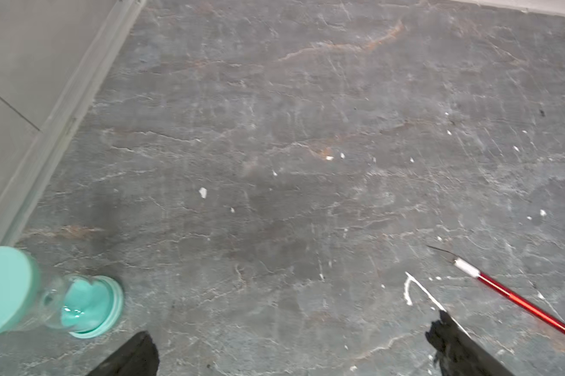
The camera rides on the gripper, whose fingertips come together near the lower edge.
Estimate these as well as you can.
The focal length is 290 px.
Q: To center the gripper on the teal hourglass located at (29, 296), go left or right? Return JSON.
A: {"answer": "left"}
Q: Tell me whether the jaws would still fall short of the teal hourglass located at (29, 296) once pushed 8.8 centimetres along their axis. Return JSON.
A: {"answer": false}
